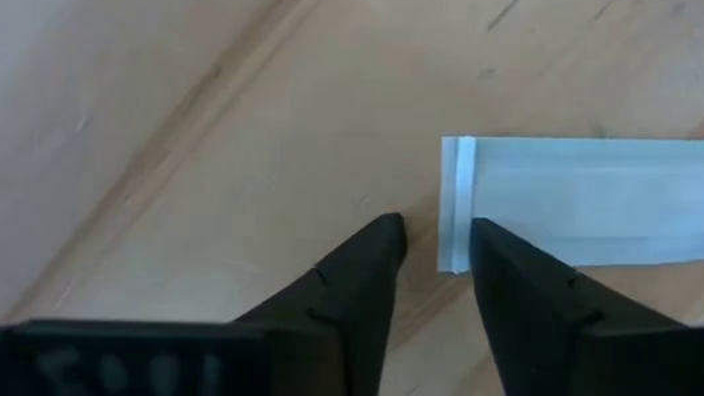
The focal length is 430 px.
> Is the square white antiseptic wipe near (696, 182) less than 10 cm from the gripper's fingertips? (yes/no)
yes
